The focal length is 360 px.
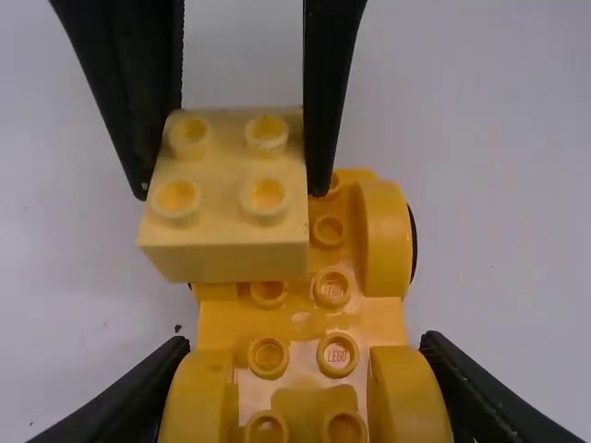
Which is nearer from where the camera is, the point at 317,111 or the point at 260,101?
the point at 317,111

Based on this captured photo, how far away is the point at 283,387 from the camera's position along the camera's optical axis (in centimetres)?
8.0

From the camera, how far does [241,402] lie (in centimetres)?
7.9

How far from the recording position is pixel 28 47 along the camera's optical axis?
168 millimetres

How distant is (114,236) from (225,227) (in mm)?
73

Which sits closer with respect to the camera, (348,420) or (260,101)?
(348,420)

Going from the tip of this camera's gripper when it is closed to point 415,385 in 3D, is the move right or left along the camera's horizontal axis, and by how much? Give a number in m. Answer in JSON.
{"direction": "right", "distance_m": 0.022}

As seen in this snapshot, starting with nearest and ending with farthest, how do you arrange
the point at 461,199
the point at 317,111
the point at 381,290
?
1. the point at 317,111
2. the point at 381,290
3. the point at 461,199

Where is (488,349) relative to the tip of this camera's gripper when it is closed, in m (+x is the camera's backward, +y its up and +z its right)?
(-0.011, -0.003, 0.055)

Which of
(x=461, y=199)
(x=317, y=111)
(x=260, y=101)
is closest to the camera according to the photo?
(x=317, y=111)

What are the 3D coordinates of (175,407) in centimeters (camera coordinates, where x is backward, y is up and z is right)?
(-6.8, -3.5, -2.4)

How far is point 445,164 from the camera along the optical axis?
14.0cm

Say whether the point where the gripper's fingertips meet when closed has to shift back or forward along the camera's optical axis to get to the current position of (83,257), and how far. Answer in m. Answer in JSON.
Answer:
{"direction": "forward", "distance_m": 0.023}

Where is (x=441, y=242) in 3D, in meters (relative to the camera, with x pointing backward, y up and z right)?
(-0.123, -0.006, 0.047)

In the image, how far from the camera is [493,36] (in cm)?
18.1

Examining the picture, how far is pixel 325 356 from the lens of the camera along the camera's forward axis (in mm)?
82

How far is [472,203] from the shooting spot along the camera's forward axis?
5.17 inches

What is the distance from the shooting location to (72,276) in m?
0.114

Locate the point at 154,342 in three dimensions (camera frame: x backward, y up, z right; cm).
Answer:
(-10.5, -3.5, -4.4)

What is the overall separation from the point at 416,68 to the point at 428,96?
0.019 metres

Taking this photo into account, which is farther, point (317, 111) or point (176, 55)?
point (176, 55)

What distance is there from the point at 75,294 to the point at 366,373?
0.299 ft

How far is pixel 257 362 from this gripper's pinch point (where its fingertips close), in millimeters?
17

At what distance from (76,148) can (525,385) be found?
0.174 m

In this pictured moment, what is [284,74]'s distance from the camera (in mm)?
163

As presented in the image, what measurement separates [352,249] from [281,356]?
32 mm

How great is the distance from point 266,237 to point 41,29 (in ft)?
0.625
